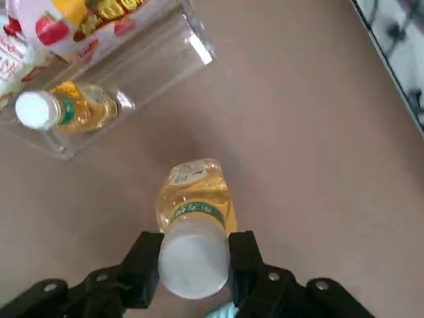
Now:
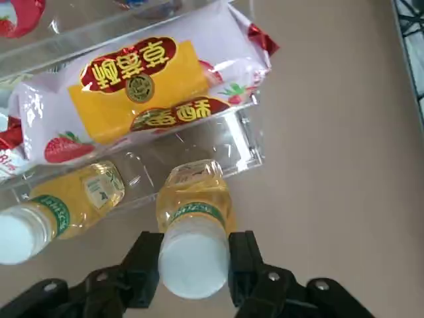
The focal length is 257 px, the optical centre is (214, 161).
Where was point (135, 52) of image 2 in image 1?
out of view
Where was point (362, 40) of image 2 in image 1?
out of view
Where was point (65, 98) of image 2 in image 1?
out of view
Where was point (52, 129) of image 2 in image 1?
[36, 11]
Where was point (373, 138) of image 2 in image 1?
[305, 12]
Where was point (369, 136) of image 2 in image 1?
[300, 11]
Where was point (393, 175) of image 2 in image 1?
[330, 40]
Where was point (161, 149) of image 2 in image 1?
[136, 66]
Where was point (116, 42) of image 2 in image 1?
out of view
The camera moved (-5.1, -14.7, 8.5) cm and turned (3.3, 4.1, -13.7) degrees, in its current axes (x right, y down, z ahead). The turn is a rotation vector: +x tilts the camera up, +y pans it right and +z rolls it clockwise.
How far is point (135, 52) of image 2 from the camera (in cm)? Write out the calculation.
In image 1: out of view, so can't triangulate
Depth ≈ 15.7 cm
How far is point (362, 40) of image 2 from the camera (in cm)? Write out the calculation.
In image 1: out of view, so can't triangulate
Depth ≈ 32.6 cm
